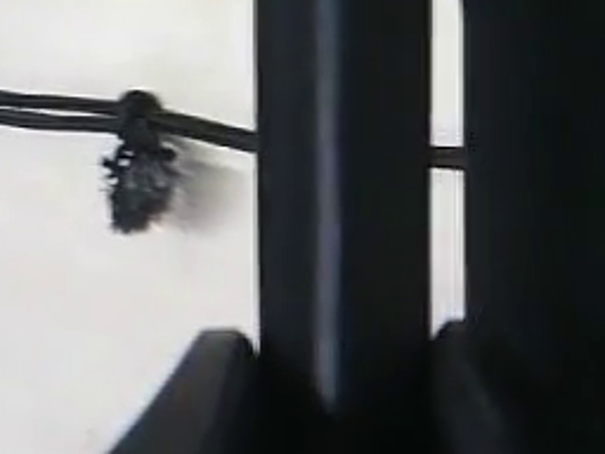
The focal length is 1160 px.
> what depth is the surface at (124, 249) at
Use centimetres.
46.7
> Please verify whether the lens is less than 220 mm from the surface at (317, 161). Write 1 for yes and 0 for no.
1
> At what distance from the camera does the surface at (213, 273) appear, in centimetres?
43.3
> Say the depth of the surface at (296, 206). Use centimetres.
10.2
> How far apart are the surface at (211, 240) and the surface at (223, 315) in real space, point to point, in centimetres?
2.8
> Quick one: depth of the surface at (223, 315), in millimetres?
430
